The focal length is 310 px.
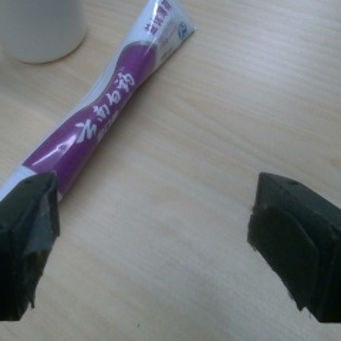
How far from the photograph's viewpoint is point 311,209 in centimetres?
7.8

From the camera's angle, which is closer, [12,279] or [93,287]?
[12,279]

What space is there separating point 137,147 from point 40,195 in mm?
117

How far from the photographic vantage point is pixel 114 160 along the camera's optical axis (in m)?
0.186

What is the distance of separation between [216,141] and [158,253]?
79mm

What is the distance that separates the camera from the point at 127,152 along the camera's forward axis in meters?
0.189

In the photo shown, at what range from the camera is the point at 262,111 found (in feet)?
0.692

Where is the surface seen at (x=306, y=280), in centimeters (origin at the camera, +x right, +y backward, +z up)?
(3.2, -7.9, -2.6)

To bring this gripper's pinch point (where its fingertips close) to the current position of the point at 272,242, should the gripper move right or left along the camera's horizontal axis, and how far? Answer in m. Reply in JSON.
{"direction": "right", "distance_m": 0.035}

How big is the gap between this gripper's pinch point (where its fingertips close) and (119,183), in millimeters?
70

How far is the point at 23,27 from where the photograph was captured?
0.638ft

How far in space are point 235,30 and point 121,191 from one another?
16.4cm

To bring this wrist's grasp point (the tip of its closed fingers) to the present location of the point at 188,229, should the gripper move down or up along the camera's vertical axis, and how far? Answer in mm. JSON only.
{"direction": "down", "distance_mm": 25}

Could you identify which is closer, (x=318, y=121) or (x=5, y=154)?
(x=5, y=154)

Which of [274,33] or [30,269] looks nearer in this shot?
[30,269]

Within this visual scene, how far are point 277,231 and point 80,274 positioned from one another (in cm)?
10.4

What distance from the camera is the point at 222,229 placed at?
6.64 inches

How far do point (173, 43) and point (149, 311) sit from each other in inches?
6.84

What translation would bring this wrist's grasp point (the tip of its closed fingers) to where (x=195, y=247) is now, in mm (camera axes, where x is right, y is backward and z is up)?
(19, -50, -34)

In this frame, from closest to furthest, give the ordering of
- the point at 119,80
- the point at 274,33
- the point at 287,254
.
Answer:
the point at 287,254 → the point at 119,80 → the point at 274,33

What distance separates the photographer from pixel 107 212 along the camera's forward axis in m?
0.169

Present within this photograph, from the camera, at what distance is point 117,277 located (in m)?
0.152

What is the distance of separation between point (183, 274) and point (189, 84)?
130 millimetres

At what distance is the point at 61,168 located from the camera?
153mm

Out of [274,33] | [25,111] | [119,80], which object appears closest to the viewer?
[119,80]

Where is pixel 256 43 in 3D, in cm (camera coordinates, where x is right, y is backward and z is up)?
(6.4, -24.5, 9.7)

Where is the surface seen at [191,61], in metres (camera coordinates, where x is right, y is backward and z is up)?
(0.014, -0.232, 0.080)
